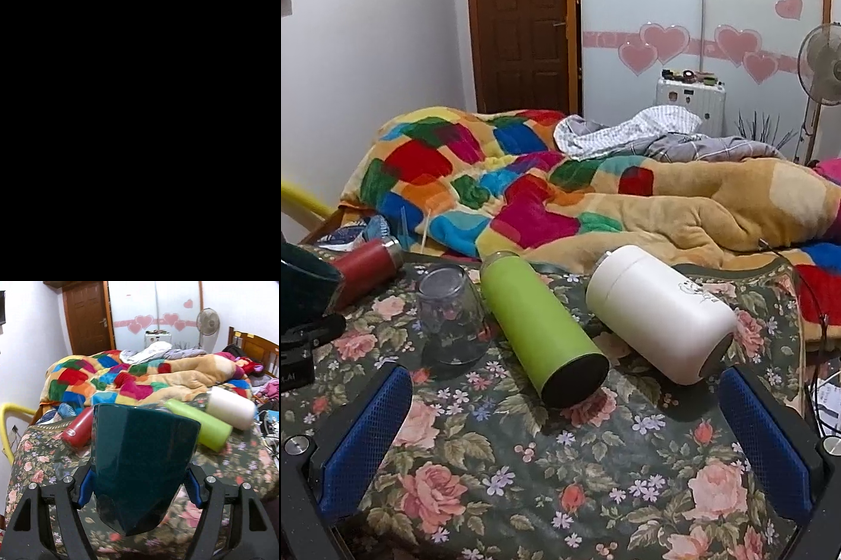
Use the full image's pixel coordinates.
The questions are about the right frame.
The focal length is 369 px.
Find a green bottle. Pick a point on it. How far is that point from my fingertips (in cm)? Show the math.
Where the fingertips would meet: pixel (564, 366), depth ≈ 12.9 cm
Green bottle: pixel (541, 327), depth ≈ 30.7 cm
Ahead = object depth − fingertip depth = 30.7 − 12.9 = 17.8 cm
Right of the fingertips ≈ -1.8 cm
Down from the fingertips ≈ 1.6 cm
Straight-line distance = √(ahead² + right² + down²) = √(17.8² + (-1.8)² + 1.6²) = 18.0 cm
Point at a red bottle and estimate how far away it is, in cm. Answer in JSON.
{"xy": [366, 268], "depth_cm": 42.0}
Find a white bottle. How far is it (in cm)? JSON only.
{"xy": [660, 315], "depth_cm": 29.3}
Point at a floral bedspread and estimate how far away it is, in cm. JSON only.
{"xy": [550, 478], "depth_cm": 25.4}
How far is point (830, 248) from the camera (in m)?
0.564
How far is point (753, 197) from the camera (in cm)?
61.4
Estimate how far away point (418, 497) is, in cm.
23.7
